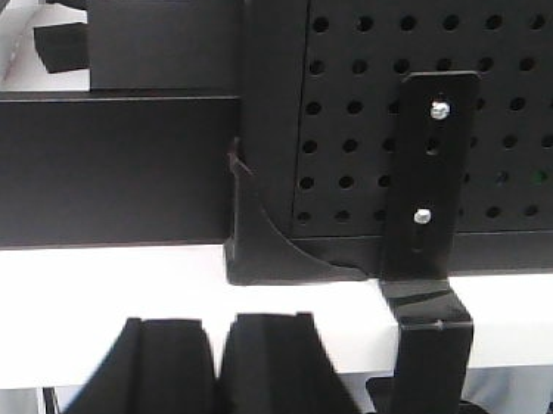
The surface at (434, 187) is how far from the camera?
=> About 29.7 centimeters.
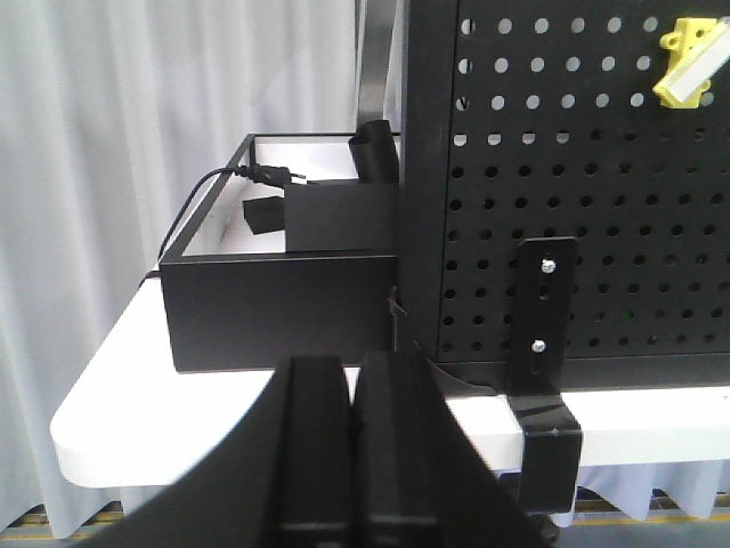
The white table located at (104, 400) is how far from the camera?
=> About 31.8 centimeters.
